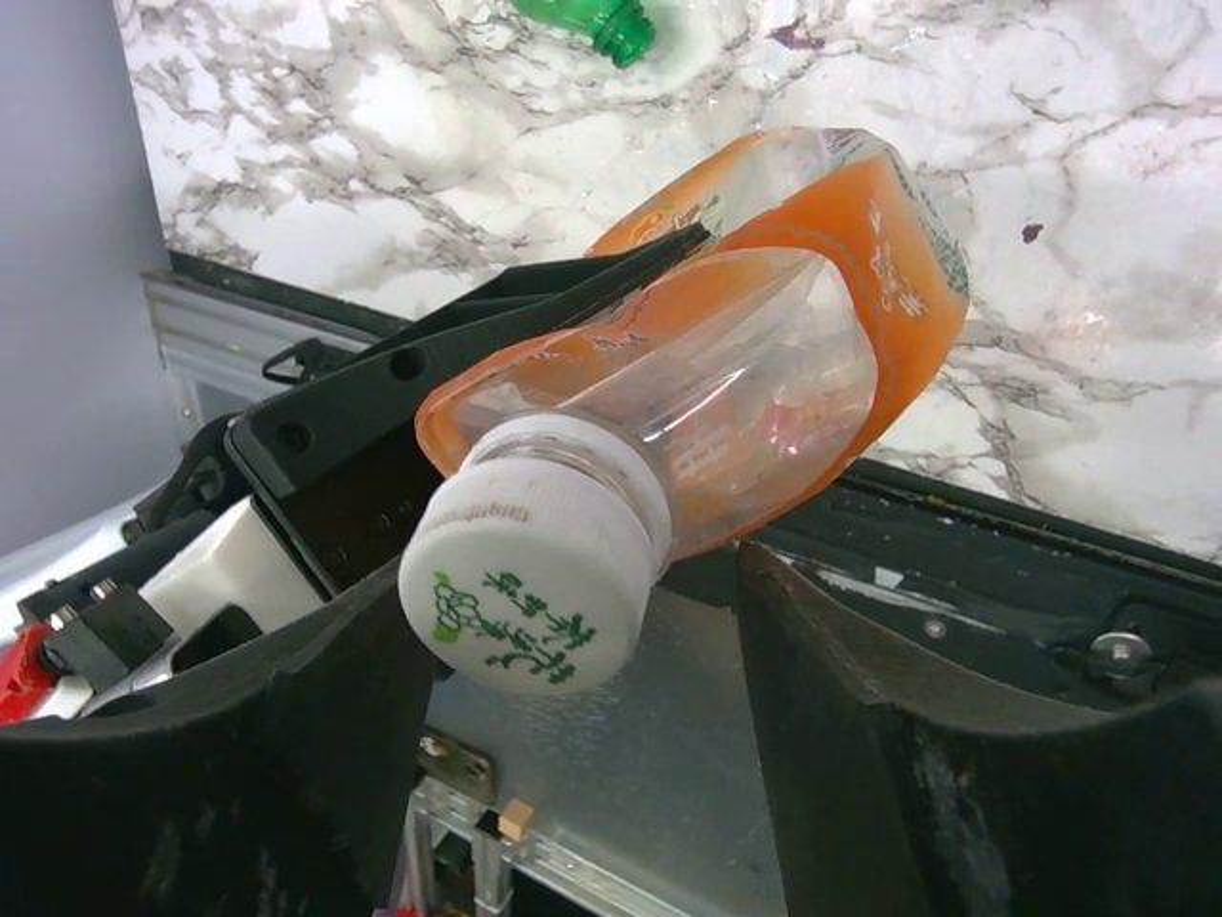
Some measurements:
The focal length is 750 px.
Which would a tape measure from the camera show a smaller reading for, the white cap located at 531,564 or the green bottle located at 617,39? The white cap.
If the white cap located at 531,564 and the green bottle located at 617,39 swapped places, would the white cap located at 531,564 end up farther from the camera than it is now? Yes.
